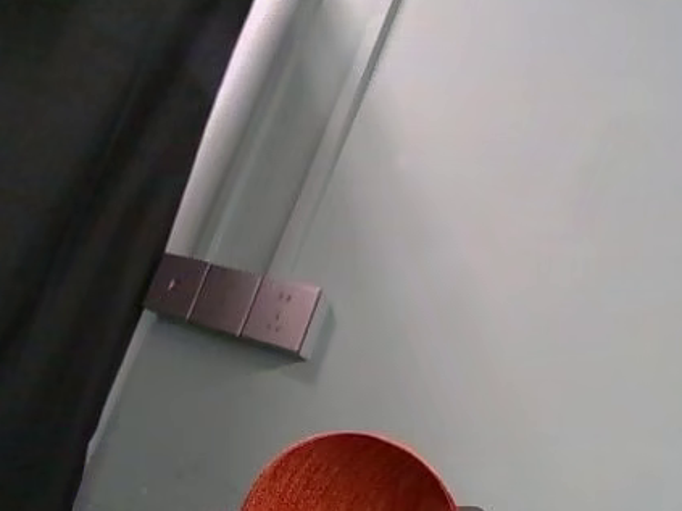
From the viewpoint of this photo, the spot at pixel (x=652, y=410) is 65cm away.
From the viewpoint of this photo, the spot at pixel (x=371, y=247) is 83cm away.
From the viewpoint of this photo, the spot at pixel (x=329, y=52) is 96cm away.
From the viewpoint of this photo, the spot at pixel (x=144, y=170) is 88cm away.
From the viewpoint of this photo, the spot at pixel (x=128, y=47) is 85cm away.
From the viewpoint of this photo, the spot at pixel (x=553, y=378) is 69cm away.
